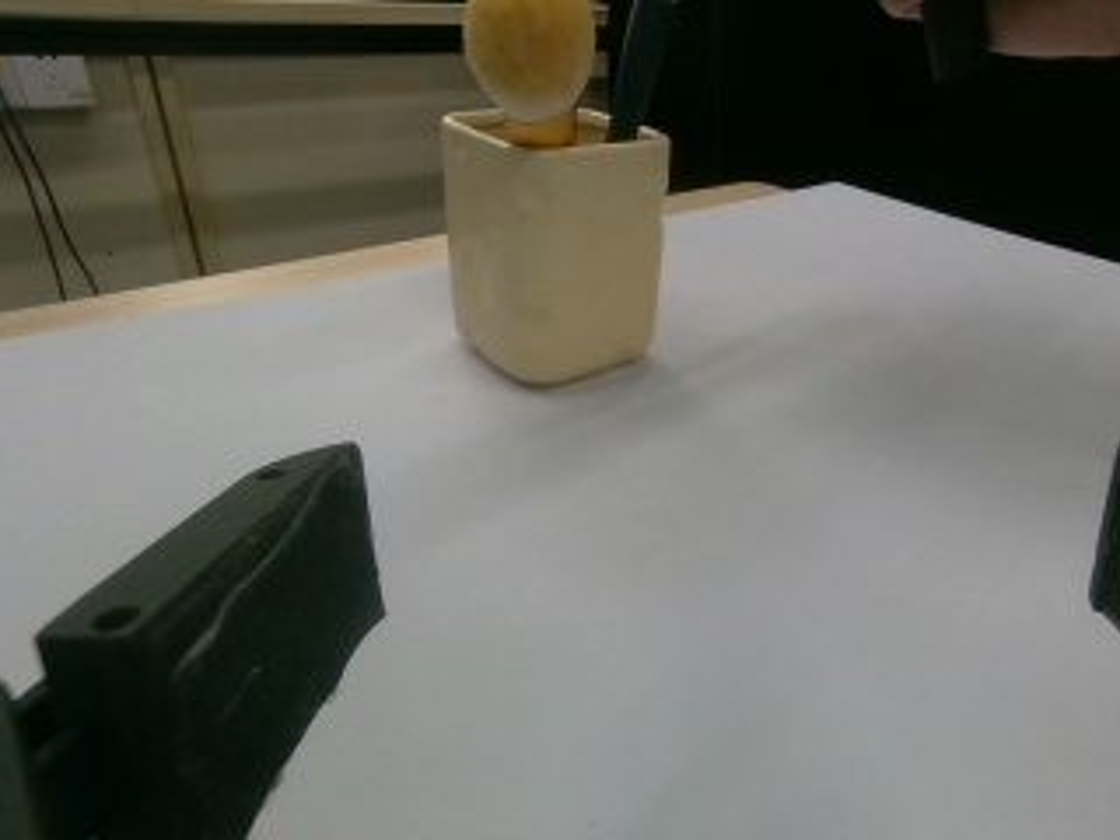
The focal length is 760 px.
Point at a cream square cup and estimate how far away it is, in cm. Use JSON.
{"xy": [551, 208], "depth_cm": 30.4}
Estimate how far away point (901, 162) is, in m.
1.160
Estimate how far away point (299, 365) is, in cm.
35.5
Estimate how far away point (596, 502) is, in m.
0.285
